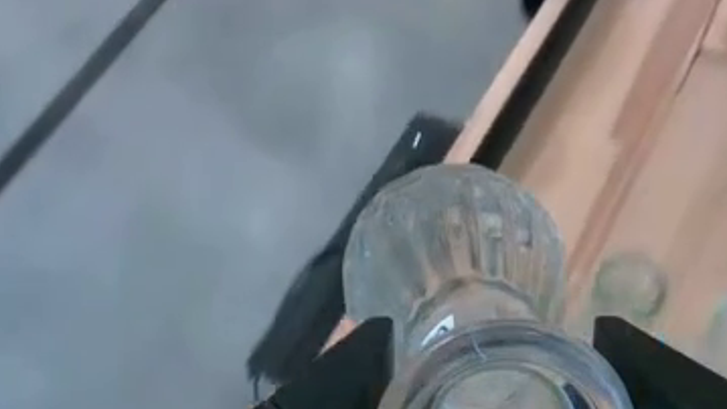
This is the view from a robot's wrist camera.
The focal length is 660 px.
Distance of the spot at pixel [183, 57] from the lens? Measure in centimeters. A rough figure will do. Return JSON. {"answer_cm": 185}
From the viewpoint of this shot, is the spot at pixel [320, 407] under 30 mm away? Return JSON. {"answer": false}
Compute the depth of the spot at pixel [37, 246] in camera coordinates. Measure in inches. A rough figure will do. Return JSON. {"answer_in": 66}
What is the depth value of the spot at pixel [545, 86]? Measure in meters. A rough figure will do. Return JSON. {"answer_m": 0.58}
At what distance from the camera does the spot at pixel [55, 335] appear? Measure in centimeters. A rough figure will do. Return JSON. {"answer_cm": 155}
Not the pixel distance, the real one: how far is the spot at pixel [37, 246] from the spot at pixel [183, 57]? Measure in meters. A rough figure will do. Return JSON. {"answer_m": 0.61}
